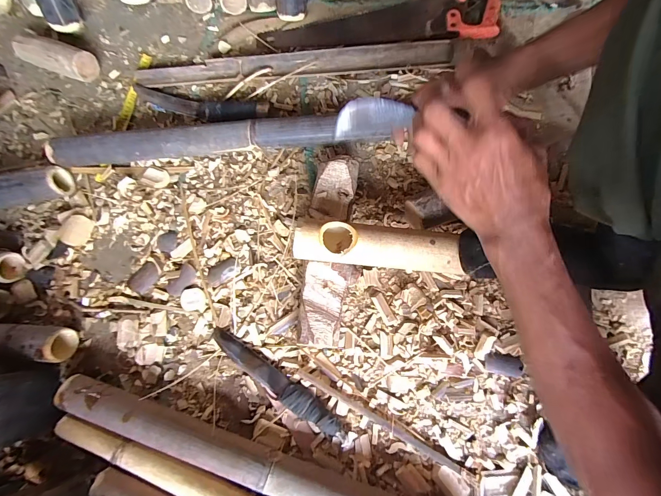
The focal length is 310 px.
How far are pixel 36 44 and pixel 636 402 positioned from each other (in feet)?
3.375

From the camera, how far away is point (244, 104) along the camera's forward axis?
0.607 metres

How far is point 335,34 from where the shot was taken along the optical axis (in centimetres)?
66.8

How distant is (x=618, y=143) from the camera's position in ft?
0.802

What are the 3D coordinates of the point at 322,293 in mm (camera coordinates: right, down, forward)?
(-13, 74, 513)

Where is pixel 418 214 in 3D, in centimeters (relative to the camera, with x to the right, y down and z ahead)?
(14.5, -5.5, 51.8)

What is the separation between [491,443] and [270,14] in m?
0.911

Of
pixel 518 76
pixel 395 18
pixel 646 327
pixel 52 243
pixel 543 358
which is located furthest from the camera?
pixel 395 18

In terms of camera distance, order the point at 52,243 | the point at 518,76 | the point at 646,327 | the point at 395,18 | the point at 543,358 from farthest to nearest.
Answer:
the point at 395,18 > the point at 52,243 > the point at 646,327 > the point at 518,76 > the point at 543,358

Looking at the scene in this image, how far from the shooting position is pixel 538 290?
0.875 feet

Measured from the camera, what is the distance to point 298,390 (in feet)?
1.669

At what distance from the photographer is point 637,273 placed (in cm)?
34.7

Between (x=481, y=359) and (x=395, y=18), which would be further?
(x=395, y=18)

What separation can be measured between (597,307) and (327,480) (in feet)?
1.731

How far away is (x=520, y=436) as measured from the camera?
493 mm

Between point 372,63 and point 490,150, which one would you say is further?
point 372,63

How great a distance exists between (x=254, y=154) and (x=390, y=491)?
24.52 inches

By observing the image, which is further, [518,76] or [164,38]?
[164,38]

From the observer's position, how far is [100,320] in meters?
0.561

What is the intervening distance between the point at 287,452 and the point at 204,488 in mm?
128

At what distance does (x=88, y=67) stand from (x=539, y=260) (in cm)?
85.6

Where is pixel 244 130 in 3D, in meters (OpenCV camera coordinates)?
(-0.156, -0.212, 0.567)

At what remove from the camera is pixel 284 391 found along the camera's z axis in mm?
511
